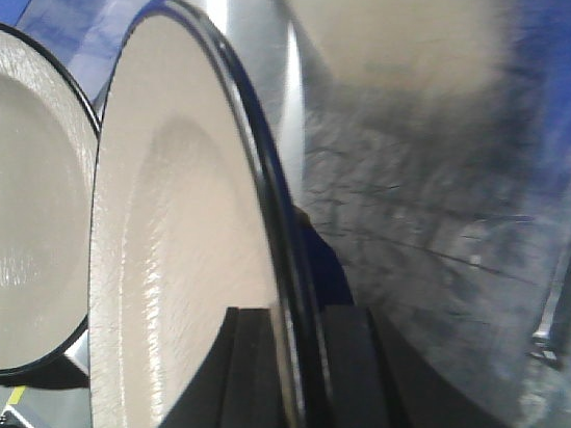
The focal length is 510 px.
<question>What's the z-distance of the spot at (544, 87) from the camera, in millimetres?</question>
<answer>It's about 293 millimetres away.</answer>
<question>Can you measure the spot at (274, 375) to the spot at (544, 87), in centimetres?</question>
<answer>Estimated: 27.4 centimetres.</answer>
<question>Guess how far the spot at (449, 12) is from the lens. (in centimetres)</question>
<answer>Roughly 34.9 centimetres.</answer>
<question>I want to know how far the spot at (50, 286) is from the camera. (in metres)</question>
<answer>Around 0.305 metres.</answer>
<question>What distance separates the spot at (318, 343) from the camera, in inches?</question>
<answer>About 3.6 inches.</answer>
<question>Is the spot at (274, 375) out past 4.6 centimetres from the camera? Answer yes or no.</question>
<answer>Yes.</answer>
